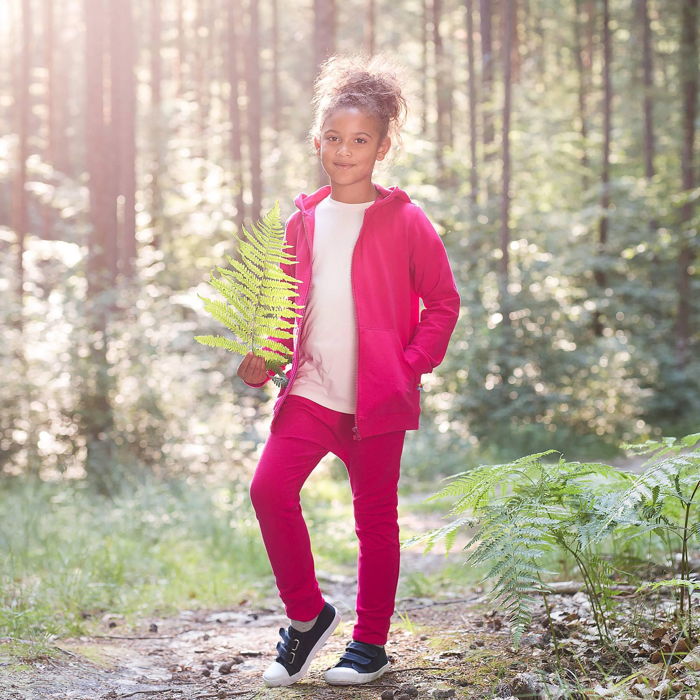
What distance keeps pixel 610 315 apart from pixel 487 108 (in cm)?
498

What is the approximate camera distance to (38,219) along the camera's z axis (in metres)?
34.9

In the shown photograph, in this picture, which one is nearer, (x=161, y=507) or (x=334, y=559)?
(x=334, y=559)

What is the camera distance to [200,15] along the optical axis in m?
26.9

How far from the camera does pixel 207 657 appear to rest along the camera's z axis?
3.46 meters

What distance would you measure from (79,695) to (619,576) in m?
2.45

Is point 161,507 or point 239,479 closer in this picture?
point 161,507

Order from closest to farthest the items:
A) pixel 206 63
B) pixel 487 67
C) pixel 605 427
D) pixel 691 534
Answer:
pixel 691 534
pixel 605 427
pixel 487 67
pixel 206 63

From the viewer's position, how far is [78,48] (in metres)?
37.5

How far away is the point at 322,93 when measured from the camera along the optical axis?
3152mm

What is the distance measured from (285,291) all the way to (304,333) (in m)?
0.32

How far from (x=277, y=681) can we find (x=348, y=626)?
1009mm

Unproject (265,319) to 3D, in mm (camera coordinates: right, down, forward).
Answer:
(-312, -112, 2688)

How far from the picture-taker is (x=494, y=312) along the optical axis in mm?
12109

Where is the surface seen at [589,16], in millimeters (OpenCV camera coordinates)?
(6703, -9323, 20469)

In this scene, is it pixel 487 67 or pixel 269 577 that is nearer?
pixel 269 577

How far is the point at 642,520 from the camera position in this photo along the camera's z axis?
244 cm

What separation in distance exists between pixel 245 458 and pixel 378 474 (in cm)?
696

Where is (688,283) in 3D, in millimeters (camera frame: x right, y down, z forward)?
(6730, -1330, 14555)

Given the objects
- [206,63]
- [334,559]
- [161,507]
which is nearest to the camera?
[334,559]

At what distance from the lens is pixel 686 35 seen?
14109 millimetres

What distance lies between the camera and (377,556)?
284cm

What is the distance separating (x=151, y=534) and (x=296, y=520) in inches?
138
